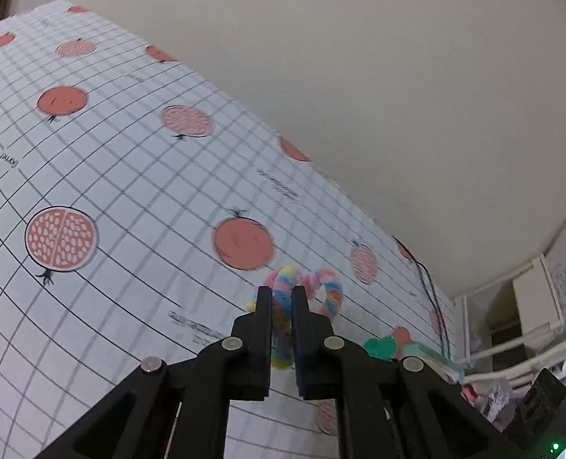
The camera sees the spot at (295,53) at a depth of 359 millimetres.
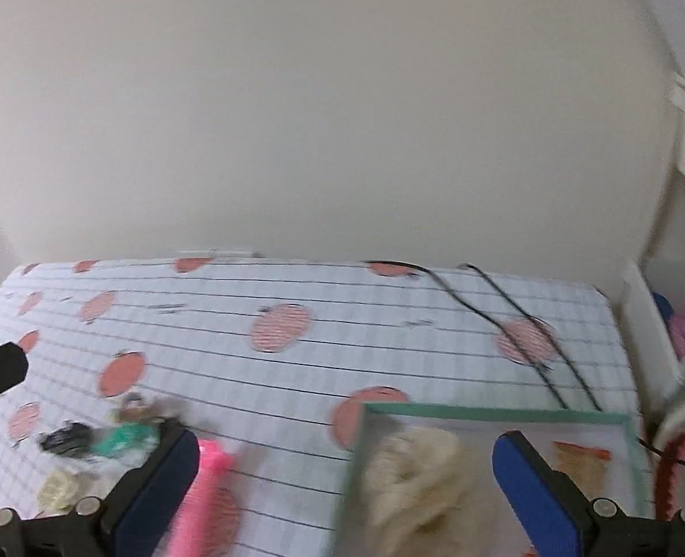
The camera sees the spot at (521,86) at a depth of 322 millimetres.
